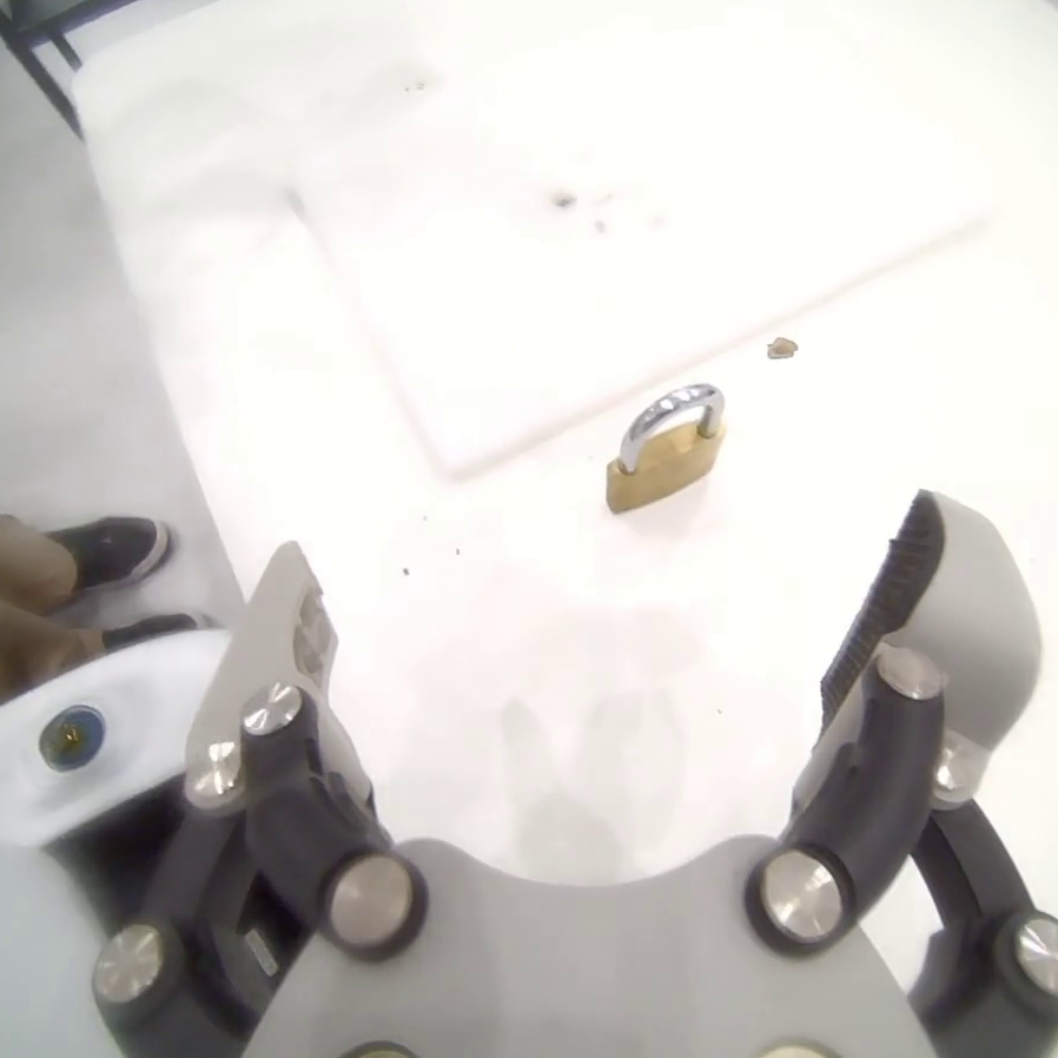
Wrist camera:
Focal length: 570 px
Give me the width of the small brass padlock, please.
Around 5.1 cm across.
Between the small brass padlock and the brown crumb, which is at greater depth?
I think the brown crumb.
Could you work out the distance between the brown crumb near x=780, y=349 and the thin white mat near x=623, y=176?
The distance is about 12.5 cm.
Please tell me the depth of the thin white mat as seen from the camera.
28.4 cm.
